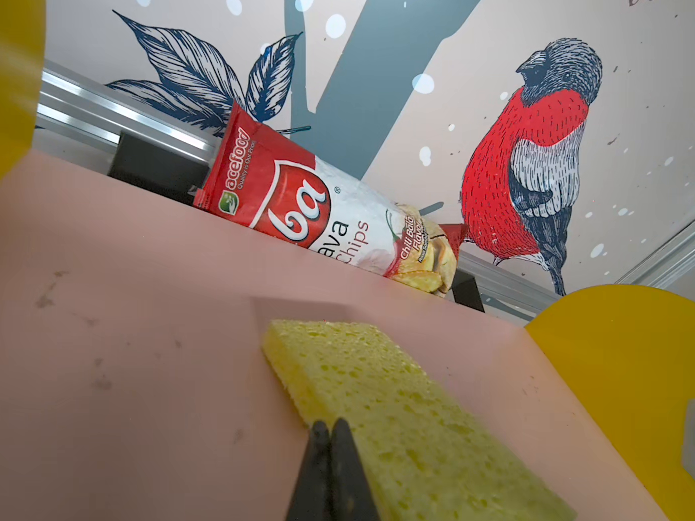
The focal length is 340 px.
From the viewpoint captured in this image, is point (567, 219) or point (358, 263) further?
point (567, 219)

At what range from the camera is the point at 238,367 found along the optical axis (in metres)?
0.15

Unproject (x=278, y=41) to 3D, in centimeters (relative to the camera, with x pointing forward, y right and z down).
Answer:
(27.0, -5.8, -17.1)

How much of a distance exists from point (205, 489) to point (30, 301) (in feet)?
0.30

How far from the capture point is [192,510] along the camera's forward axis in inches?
4.37

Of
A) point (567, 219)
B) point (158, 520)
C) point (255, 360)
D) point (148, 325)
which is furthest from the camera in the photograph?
point (567, 219)

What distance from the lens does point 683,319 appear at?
0.33 m

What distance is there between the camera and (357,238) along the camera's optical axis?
276 millimetres

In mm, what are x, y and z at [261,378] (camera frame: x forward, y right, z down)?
(156, -40, 50)

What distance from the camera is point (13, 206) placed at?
0.14m

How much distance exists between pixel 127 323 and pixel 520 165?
17.65 inches

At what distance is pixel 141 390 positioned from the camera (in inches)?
4.86

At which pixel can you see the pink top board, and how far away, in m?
[56,363], 0.113 m

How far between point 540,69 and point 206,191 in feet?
1.17

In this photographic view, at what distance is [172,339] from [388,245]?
18.7 cm

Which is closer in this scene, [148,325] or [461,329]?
[148,325]

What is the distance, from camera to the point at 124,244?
16.1 cm

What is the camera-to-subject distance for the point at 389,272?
30.4 centimetres
